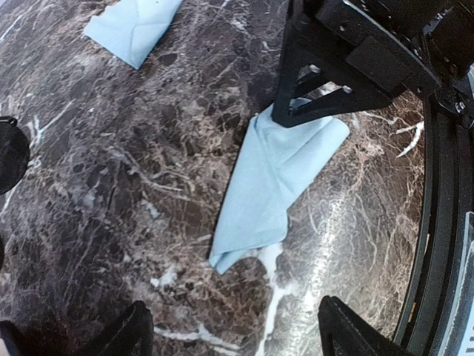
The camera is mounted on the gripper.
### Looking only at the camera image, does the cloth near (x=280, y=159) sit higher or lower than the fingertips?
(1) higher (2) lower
1

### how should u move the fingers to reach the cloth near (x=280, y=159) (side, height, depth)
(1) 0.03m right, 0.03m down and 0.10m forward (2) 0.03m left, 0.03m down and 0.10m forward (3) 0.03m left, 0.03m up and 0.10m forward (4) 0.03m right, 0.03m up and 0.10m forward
4

